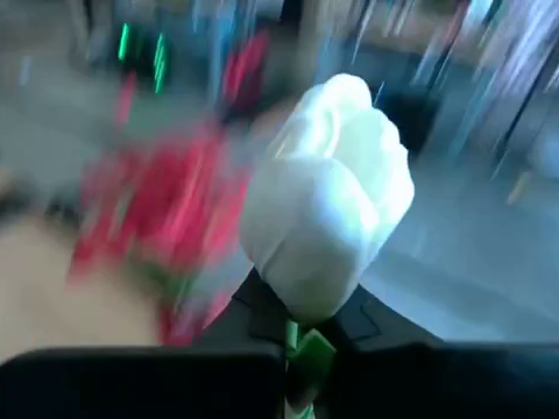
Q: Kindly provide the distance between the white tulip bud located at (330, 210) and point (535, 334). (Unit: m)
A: 2.226 m.
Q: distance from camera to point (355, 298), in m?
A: 0.077 m.
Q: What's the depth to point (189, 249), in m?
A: 0.309 m.
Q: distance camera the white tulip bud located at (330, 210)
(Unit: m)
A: 0.075 m.
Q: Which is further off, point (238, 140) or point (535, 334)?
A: Point (238, 140).
